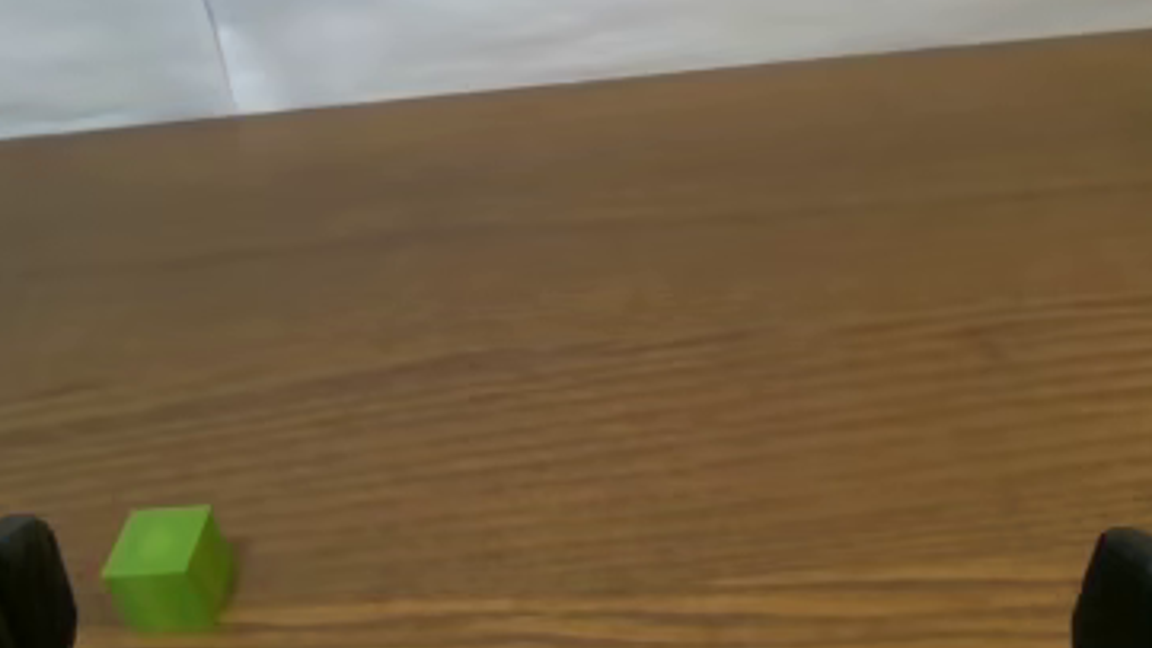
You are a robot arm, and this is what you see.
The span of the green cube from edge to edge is 3.9 centimetres.
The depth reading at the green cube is 31.3 centimetres.
